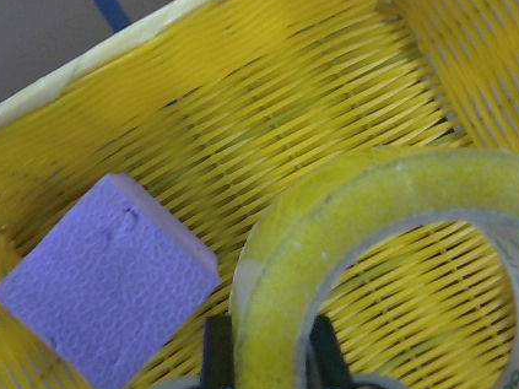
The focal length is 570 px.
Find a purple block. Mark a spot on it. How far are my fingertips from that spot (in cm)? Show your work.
Where the fingertips would meet: at (267, 355), depth ≈ 16.0 cm
Purple block: at (108, 286), depth ≈ 20.8 cm
Forward = object depth - fingertip depth = 20.8 - 16.0 = 4.8 cm
Right of the fingertips ≈ -5.5 cm
Down from the fingertips ≈ -0.7 cm
Distance = √(forward² + right² + down²) = √(4.8² + (-5.5)² + (-0.7)²) = 7.3 cm
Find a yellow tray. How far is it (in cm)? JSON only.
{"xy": [400, 17], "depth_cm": 27.0}
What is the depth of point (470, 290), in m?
0.267
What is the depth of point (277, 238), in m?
0.141
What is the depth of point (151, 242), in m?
0.208
